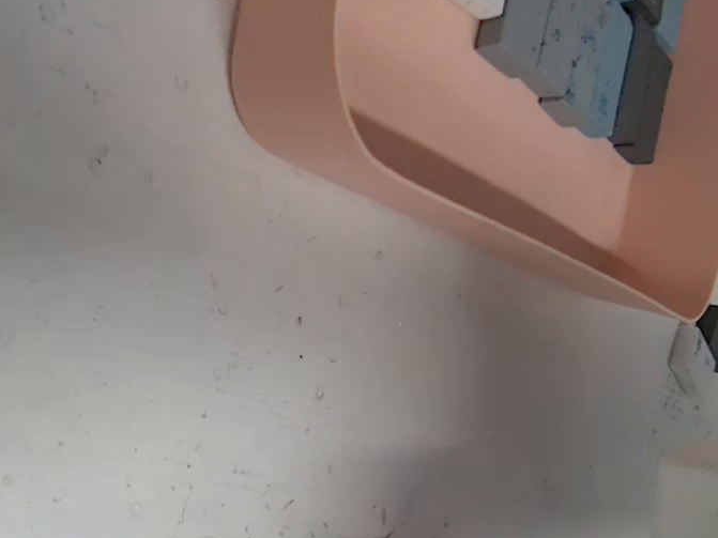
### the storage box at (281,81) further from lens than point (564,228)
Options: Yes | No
No

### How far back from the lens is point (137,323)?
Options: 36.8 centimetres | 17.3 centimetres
17.3 centimetres

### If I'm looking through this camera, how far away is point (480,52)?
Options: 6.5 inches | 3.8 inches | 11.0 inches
11.0 inches

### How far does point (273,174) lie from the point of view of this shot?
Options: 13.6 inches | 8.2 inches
8.2 inches

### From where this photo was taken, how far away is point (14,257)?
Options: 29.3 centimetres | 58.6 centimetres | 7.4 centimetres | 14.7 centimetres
14.7 centimetres

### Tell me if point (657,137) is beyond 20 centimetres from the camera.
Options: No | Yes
Yes

